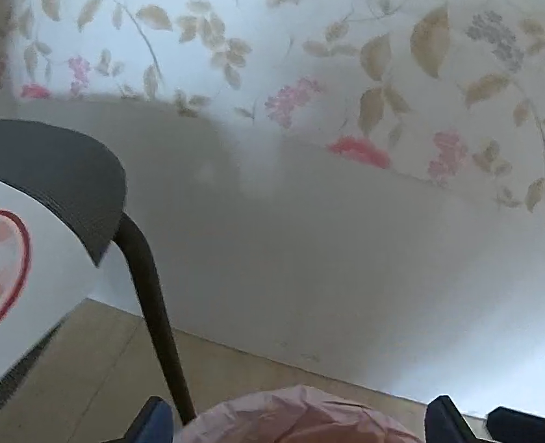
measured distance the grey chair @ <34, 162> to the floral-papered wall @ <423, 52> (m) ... 0.376
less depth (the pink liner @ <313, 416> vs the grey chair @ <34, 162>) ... grey chair
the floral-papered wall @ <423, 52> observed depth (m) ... 0.383
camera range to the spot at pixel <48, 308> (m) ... 0.161
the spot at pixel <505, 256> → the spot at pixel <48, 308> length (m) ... 0.513
